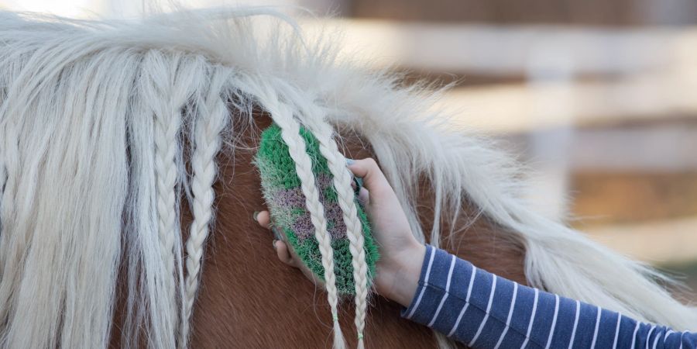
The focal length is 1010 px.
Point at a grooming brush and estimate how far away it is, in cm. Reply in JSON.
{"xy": [297, 211], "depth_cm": 88.9}
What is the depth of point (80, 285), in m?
0.86
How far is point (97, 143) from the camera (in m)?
0.88
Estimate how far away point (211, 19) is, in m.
0.99
